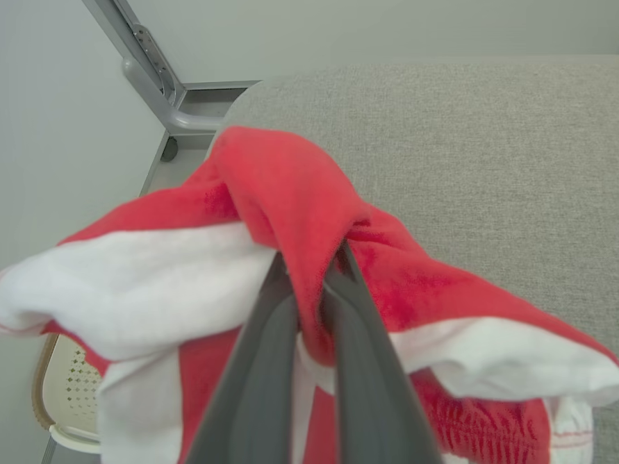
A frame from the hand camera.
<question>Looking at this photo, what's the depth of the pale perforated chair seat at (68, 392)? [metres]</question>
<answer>0.480 m</answer>
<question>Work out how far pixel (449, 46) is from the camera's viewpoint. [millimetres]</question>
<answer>629 mm</answer>
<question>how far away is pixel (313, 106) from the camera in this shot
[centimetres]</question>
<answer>31.7 cm</answer>
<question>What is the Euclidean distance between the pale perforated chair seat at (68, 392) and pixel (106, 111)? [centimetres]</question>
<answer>45.5 cm</answer>
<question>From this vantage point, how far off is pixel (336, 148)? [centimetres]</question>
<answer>28.1 cm</answer>
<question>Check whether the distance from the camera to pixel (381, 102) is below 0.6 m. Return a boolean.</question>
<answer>true</answer>
